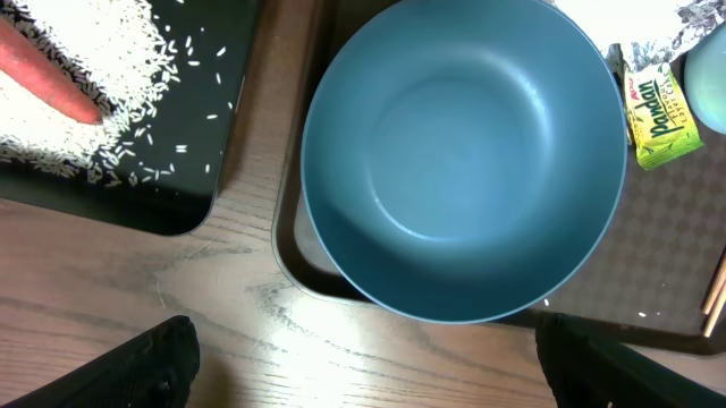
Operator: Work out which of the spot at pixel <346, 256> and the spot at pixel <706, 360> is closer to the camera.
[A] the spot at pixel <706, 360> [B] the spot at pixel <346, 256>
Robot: B
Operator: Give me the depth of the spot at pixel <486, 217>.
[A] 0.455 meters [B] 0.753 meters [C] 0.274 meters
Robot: C
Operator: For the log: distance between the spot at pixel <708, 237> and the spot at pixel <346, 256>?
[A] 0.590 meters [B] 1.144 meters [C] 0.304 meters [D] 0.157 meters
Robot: C
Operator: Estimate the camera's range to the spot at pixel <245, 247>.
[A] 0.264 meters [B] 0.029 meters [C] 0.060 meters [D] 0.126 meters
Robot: A
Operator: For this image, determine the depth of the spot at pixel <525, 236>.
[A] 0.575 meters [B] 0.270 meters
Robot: B
